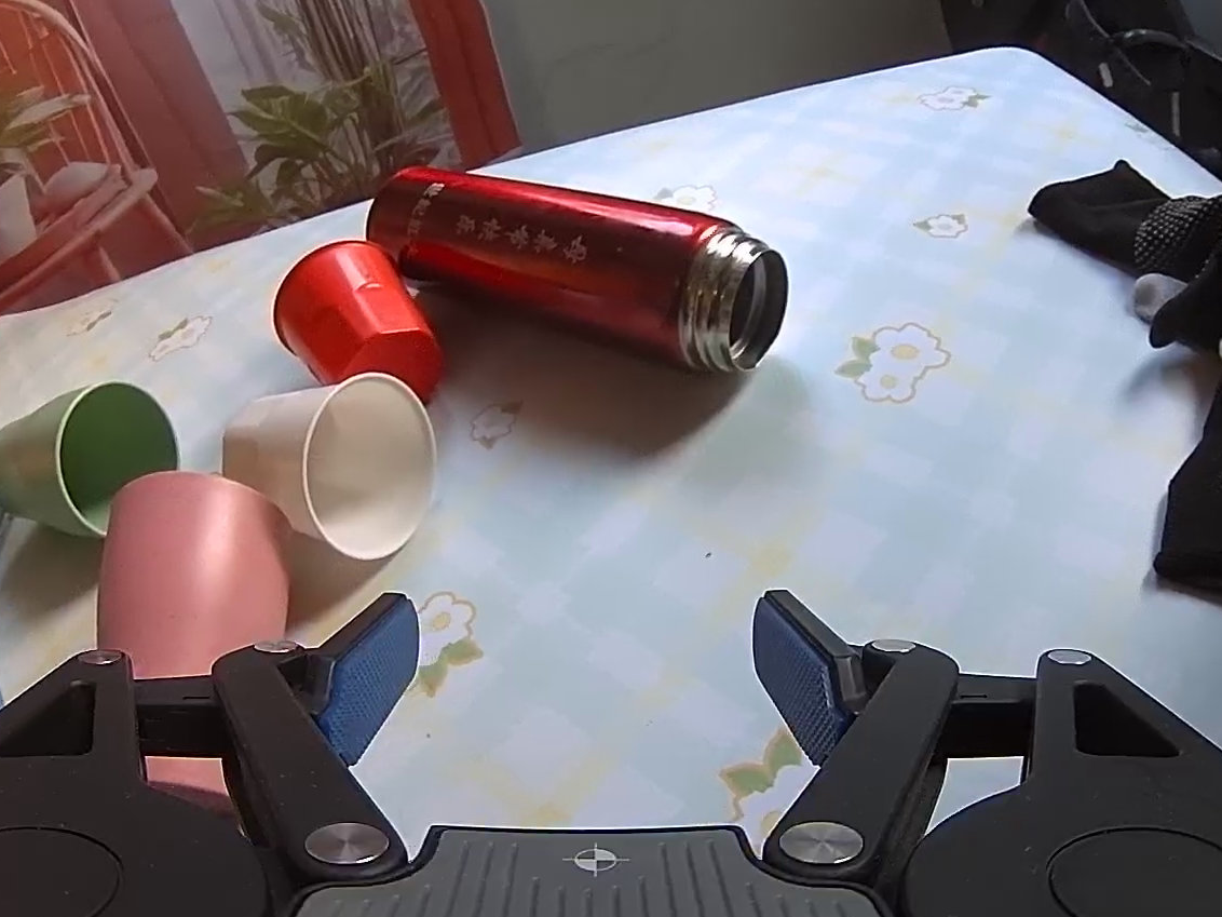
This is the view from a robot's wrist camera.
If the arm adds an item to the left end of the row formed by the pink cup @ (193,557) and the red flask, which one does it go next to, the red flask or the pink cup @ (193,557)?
The pink cup

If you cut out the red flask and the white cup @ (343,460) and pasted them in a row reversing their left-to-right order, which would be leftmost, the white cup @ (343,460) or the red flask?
The red flask

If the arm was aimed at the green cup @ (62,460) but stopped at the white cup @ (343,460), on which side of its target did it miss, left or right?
Right

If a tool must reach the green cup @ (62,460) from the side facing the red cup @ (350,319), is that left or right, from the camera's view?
Right

